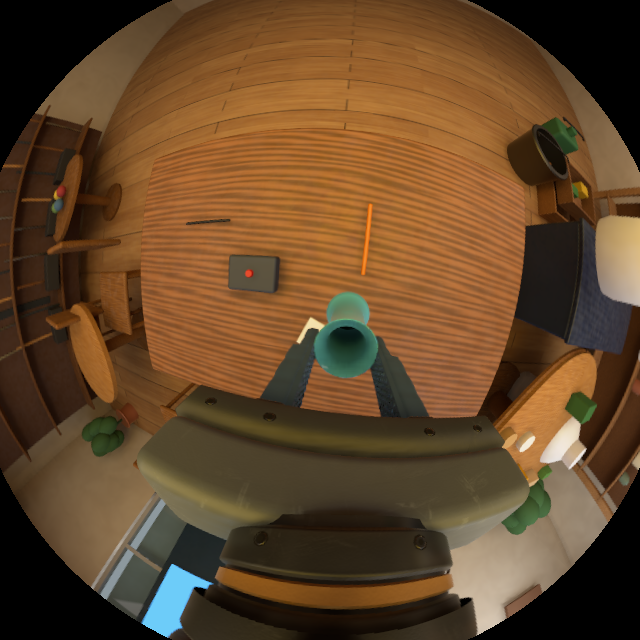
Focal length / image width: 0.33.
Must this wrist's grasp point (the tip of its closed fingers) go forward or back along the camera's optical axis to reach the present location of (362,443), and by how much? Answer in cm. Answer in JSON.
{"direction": "back", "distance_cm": 14.6}

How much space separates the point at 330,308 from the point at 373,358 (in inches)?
5.12

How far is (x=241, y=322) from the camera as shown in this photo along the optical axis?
568 millimetres

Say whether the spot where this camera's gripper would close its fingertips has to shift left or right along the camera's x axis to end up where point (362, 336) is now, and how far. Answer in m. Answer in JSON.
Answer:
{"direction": "right", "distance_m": 0.021}

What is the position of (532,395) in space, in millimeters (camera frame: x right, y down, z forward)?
(1006, 357, 596)

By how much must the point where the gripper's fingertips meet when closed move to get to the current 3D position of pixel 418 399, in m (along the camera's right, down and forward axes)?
(0.030, 0.020, -0.105)

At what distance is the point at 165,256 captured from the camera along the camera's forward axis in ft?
1.772

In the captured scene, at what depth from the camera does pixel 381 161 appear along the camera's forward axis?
1.370ft

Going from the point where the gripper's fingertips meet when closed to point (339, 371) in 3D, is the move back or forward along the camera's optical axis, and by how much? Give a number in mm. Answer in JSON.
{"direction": "back", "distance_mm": 29}

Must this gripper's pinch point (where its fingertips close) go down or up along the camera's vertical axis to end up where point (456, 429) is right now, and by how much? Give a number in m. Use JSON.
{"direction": "down", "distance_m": 0.019}

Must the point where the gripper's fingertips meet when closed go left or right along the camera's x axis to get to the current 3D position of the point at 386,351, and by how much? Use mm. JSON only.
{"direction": "right", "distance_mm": 30}

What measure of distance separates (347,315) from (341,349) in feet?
0.119

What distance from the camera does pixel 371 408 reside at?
600mm

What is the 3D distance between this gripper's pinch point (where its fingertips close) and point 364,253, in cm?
33.7

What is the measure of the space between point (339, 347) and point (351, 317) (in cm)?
3.8

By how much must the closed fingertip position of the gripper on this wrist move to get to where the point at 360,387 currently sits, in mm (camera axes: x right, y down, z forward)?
(93, 171, 378)

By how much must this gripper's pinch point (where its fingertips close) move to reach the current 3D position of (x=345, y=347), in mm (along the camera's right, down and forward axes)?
(3, 5, 13)

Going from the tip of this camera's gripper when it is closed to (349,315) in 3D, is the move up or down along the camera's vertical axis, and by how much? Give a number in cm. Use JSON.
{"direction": "up", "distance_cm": 2.7}

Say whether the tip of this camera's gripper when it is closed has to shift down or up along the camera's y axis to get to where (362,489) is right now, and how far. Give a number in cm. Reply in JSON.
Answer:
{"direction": "down", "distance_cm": 2.0}

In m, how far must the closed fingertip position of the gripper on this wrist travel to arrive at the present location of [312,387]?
0.432
